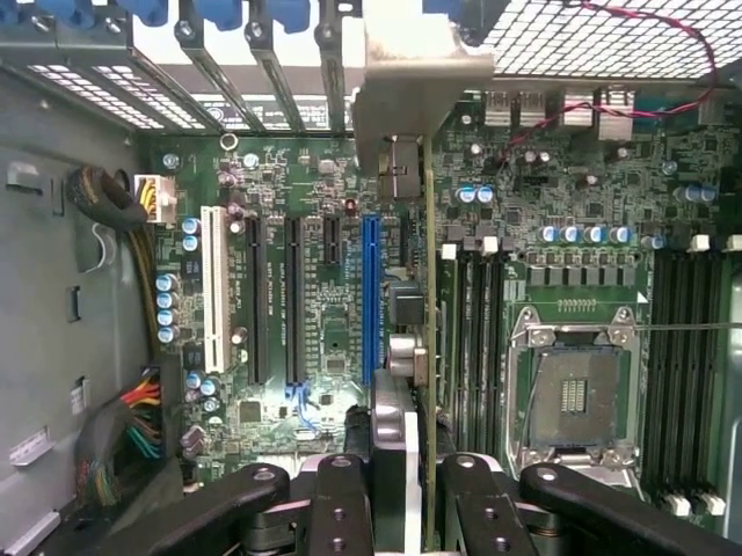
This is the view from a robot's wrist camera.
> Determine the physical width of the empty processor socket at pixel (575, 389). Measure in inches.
approximately 1.9 in
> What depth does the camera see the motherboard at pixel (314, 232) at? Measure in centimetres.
approximately 24.4 cm
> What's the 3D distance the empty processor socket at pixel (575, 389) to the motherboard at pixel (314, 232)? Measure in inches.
approximately 6.7 in
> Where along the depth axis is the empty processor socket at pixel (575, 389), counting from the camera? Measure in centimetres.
approximately 25.7 cm
